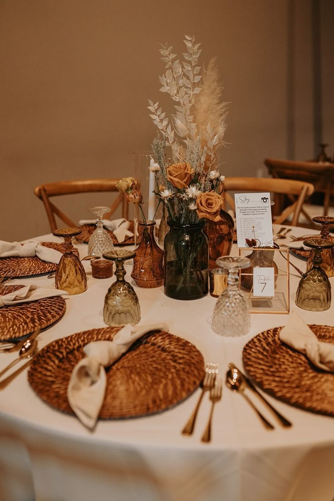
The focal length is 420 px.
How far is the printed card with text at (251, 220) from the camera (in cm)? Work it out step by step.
Edges: (253, 192), (256, 246)
Actual size ≈ 14.9 cm
Size in pixels = √((256 − 253)² + (246 − 192)²) = 54 px
Distance from the camera = focal length × actual size ÷ size in pixels = 420 × 14.9 ÷ 54 = 115.9 cm
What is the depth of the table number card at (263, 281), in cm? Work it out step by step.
Edges: (263, 267), (263, 297)
Actual size ≈ 7.7 cm
Size in pixels = 297 − 267 = 30 px
Distance from the camera = focal length × actual size ÷ size in pixels = 420 × 7.7 ÷ 30 = 107.8 cm
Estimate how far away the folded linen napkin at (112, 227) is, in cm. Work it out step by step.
Edges: (80, 226), (133, 224)
Actual size ≈ 22.1 cm
Size in pixels = √((133 − 80)² + (226 − 224)²) = 53 px
Distance from the camera = focal length × actual size ÷ size in pixels = 420 × 22.1 ÷ 53 = 175.1 cm
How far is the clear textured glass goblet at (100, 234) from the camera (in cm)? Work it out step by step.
Edges: (100, 206), (99, 257)
Actual size ≈ 17.3 cm
Size in pixels = √((100 − 99)² + (257 − 206)²) = 51 px
Distance from the camera = focal length × actual size ÷ size in pixels = 420 × 17.3 ÷ 51 = 142.5 cm
